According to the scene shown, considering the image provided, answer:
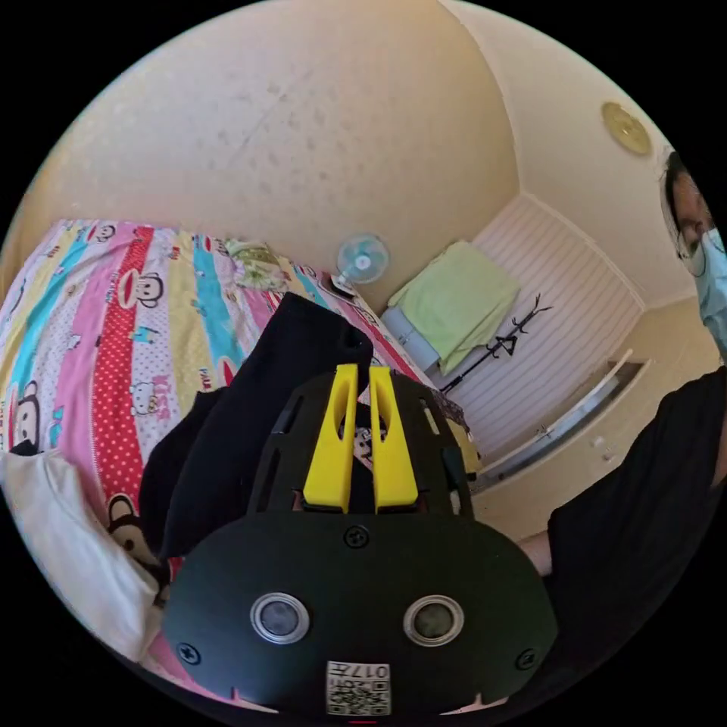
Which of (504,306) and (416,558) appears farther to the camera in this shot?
(504,306)

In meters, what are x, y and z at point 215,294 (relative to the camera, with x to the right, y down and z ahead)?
(-0.637, -0.315, 0.723)

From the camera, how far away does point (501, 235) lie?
2.183 meters

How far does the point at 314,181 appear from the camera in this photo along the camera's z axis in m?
1.052

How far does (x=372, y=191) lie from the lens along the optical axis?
1334mm

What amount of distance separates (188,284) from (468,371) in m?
2.759

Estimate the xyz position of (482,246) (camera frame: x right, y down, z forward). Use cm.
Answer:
(154.4, -166.7, 234.5)

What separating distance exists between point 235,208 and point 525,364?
10.049ft

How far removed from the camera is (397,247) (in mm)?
2004

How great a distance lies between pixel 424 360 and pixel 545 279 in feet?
6.063

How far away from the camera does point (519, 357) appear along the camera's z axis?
7.053ft

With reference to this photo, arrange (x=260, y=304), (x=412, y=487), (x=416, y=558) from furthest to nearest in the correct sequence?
(x=260, y=304), (x=412, y=487), (x=416, y=558)

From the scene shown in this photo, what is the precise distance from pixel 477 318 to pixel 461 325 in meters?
0.198

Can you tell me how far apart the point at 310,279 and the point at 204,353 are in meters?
1.121

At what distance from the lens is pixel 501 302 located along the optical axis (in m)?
2.039

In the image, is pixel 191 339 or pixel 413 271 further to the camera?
pixel 413 271

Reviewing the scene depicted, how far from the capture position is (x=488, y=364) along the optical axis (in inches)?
93.41

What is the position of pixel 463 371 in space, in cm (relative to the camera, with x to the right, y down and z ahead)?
(121.7, 1.2, 255.4)

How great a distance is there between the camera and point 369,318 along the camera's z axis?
1633mm

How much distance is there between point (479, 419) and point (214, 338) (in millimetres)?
2818

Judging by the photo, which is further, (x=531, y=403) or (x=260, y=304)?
(x=531, y=403)

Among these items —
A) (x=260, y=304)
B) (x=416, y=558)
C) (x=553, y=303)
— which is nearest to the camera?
(x=416, y=558)

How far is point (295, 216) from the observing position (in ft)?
3.964
